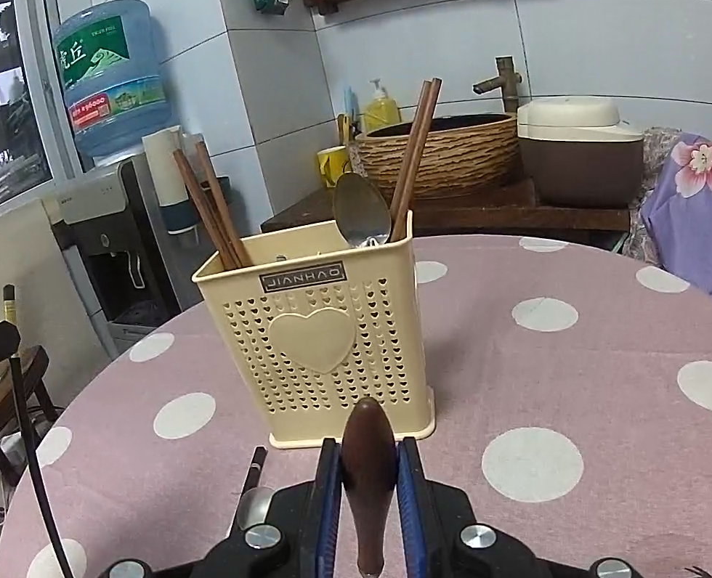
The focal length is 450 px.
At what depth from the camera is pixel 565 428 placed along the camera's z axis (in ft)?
0.942

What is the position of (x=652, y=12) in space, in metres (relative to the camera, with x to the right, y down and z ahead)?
(0.732, -0.732, 0.782)

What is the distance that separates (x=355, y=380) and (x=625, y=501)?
0.198 m

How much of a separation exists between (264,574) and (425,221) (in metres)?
0.810

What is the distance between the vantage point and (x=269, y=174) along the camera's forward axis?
1059mm

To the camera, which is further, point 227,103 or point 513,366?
point 227,103

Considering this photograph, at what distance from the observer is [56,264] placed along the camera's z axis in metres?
0.998

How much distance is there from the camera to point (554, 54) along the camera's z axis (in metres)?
0.963

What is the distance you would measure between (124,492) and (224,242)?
22.8 centimetres

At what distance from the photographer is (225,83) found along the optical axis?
3.135ft

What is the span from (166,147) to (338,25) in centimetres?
66.5

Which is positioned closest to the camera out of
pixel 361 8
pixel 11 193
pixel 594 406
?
pixel 594 406

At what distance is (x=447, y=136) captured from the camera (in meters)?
0.796

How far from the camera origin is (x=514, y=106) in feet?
3.329

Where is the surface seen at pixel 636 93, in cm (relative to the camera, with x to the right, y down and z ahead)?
(71.0, -53.0, 91.1)

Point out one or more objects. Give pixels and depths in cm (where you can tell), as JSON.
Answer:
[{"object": "brown wooden handle", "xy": [368, 458], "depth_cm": 11.0}, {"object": "metal spoon", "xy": [256, 509]}, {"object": "basket", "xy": [325, 349], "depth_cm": 28.6}]

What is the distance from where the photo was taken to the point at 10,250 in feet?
2.881

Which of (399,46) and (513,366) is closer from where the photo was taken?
(513,366)
